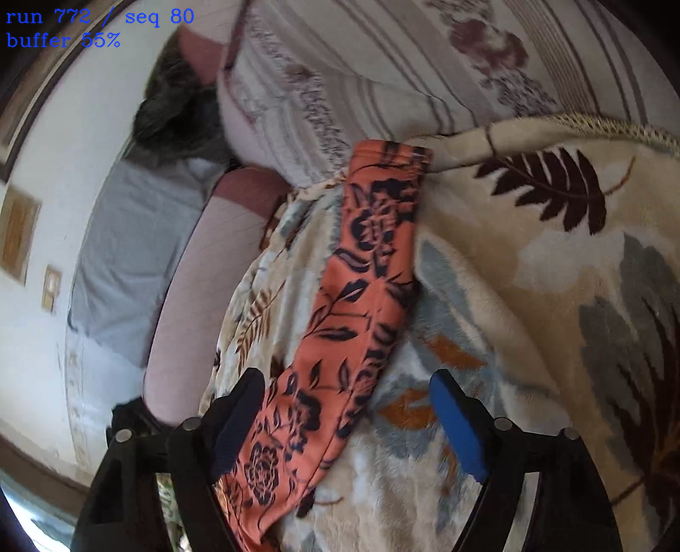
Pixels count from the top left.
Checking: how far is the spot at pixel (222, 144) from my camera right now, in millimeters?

Close to 589 millimeters.

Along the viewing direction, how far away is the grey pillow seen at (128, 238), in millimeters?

I'd estimate 519 millimeters.

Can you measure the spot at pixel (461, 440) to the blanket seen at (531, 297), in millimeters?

Somewhere around 90 millimeters.

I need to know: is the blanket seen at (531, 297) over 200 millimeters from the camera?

No

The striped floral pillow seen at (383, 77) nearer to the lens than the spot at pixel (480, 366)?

No

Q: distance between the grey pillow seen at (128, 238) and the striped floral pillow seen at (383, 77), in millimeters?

Straight line: 717 millimeters.

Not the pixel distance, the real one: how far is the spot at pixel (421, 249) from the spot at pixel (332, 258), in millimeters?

Around 90 millimeters, point to point.

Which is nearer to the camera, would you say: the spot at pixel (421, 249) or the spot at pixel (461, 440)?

The spot at pixel (461, 440), by the look of it.

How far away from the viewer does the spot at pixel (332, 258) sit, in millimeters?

225 millimeters from the camera.

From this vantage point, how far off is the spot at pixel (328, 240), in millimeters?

It's 341 millimeters away.

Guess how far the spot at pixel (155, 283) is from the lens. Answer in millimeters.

567 millimeters or so.

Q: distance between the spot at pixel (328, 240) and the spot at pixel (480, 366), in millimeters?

My estimate is 261 millimeters.

